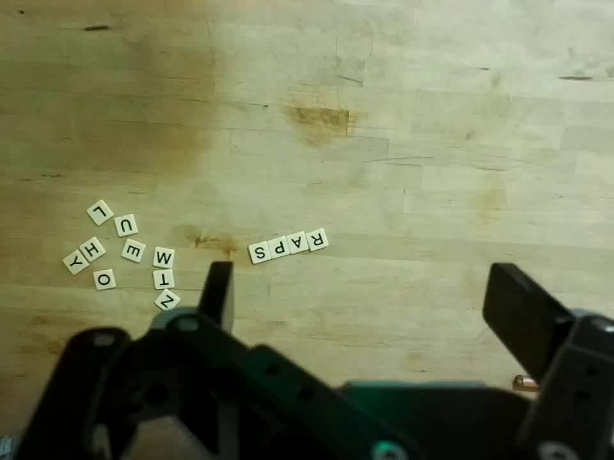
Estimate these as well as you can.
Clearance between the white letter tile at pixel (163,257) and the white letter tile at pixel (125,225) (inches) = 0.9
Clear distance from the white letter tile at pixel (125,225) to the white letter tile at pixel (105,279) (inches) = 1.4
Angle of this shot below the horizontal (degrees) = 80
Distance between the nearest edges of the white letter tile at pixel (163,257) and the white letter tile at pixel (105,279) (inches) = 1.7
